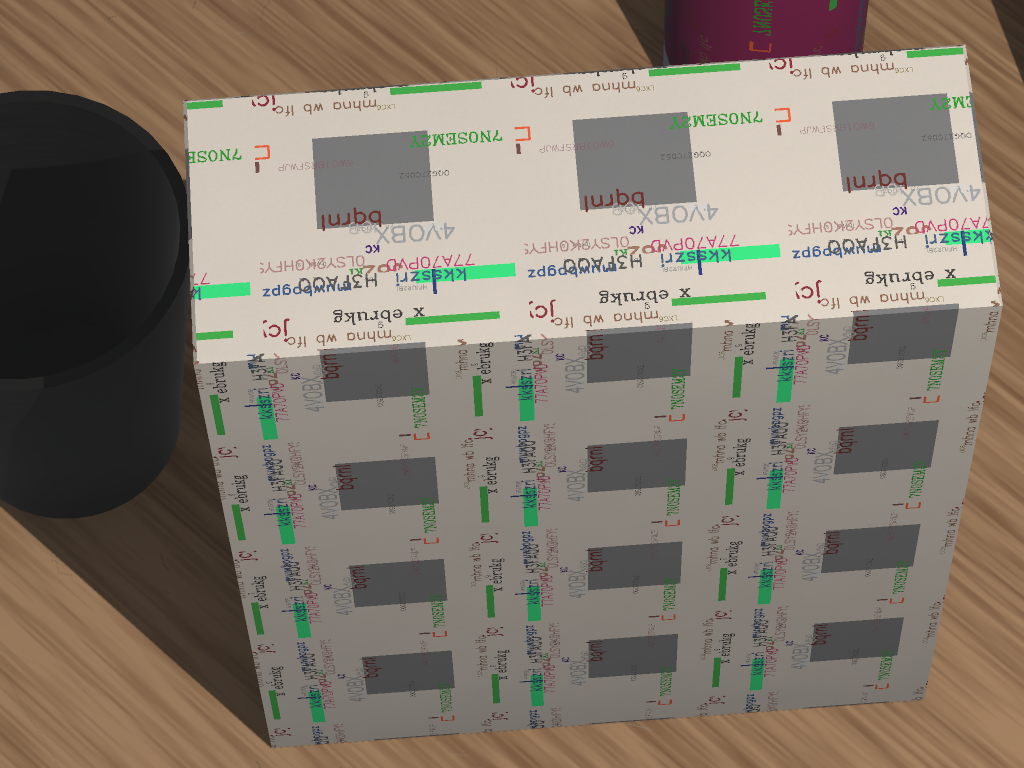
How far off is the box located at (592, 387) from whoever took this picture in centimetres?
About 80.4 cm.
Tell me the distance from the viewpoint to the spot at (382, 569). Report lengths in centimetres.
About 87.8 cm.
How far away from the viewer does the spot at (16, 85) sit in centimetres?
About 105.6 cm.
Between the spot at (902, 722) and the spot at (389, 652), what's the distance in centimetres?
About 13.5 cm.
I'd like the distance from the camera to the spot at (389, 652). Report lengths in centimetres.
About 92.1 cm.
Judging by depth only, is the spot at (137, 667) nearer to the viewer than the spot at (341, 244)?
No.
